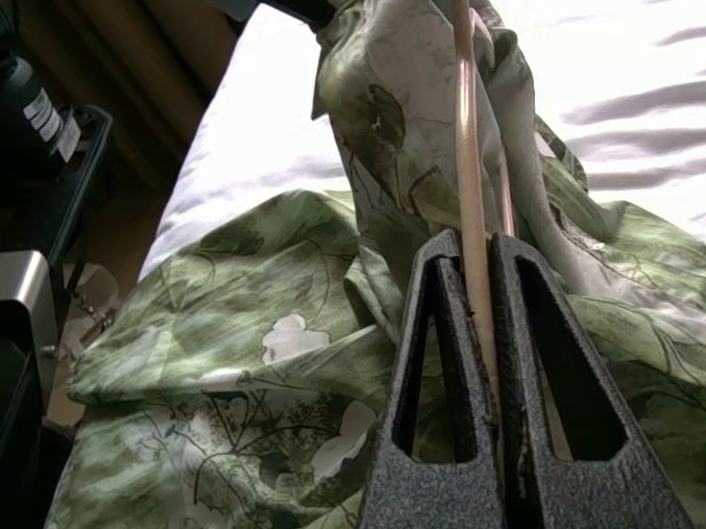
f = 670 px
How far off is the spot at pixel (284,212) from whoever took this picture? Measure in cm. 48.6 cm.
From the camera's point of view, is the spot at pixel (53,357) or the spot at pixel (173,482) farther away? The spot at pixel (53,357).
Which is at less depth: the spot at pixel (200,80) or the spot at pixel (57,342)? The spot at pixel (57,342).
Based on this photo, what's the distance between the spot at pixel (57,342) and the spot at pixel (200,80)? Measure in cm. 105.3 cm.
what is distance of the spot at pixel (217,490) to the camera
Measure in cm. 36.3 cm.
